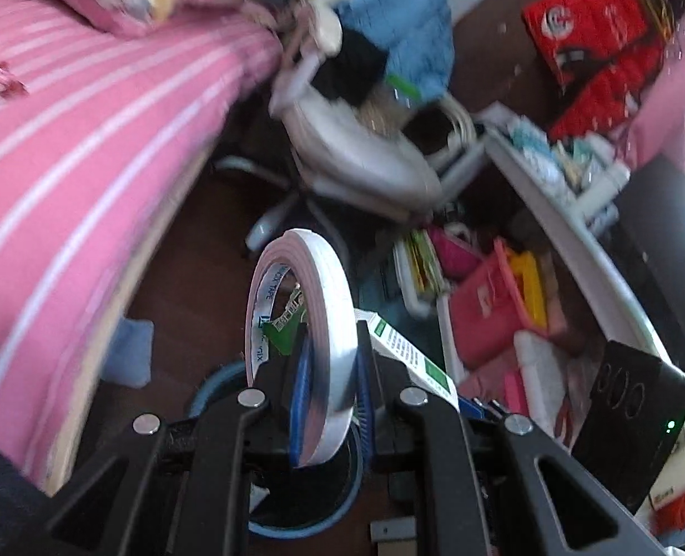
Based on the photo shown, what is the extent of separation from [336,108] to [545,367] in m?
0.825

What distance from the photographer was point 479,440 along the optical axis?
6.9 cm

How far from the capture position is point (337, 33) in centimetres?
61.7

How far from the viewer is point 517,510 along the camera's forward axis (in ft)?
0.156

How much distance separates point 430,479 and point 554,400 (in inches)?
23.60

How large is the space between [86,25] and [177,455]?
77.4cm

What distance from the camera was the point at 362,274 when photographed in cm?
127.6

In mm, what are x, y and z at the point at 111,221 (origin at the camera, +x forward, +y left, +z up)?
(318, 262, 59)

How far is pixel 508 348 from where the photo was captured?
0.651m

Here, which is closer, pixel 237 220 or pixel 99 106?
pixel 99 106

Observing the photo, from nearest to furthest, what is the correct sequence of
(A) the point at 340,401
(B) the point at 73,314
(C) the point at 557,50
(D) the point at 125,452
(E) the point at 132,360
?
(D) the point at 125,452
(A) the point at 340,401
(B) the point at 73,314
(E) the point at 132,360
(C) the point at 557,50

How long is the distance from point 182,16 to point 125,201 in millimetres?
667

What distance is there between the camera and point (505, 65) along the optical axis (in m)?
0.924

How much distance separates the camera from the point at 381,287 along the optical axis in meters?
1.111

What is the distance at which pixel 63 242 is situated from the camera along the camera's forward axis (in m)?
0.242

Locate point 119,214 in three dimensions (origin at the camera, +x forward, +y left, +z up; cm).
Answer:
(33.2, 26.0, 6.9)

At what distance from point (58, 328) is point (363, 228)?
1199 mm

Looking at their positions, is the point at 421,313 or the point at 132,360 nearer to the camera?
the point at 132,360

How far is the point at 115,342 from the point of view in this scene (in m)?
0.618

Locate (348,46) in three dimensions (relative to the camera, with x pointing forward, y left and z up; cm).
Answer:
(85.2, -2.3, 69.0)

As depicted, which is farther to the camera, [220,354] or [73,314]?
[220,354]

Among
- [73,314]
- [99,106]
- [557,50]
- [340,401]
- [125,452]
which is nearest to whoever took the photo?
[125,452]

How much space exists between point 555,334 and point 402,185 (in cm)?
52.4
